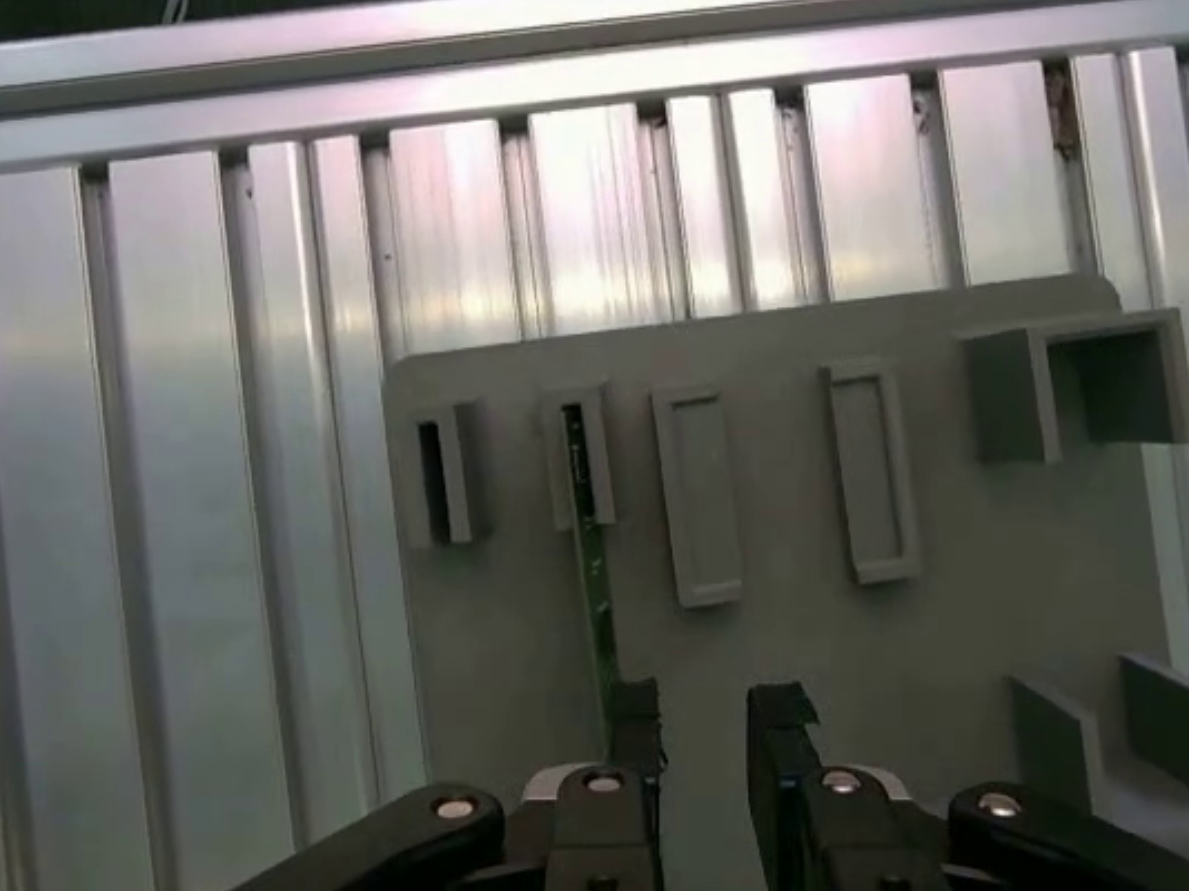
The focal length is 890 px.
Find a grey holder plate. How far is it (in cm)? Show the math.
Pixel: (813, 526)
Endpoints: (419, 649), (1152, 555)
Span in the image = sqrt((1152 - 419)^2 + (649 - 555)^2) = 739 px
True span: about 20.5 cm
Depth = focal length * true span / span in the image = 890 * 20.5 / 739 = 24.7 cm
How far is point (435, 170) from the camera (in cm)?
25.1
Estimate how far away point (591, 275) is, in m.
0.25
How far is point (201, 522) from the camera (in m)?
0.24
